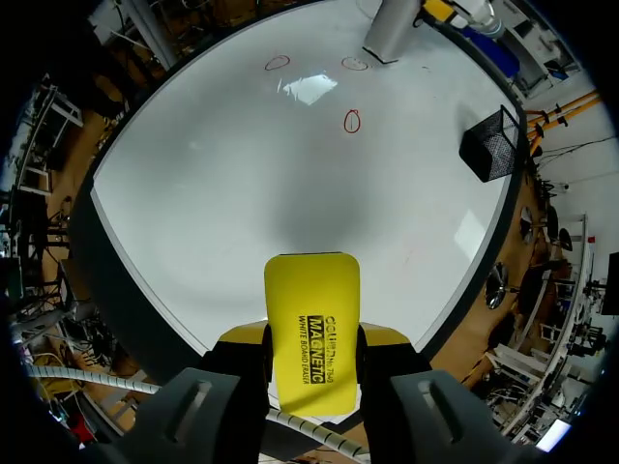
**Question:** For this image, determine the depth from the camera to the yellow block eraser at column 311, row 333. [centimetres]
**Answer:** That's 8.9 cm.

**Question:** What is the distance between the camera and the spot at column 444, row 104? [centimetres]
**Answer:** I'd say 24.0 cm.

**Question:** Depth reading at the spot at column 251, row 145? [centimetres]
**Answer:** Maybe 21.4 cm.

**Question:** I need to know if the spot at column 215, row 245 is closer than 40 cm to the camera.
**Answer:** yep

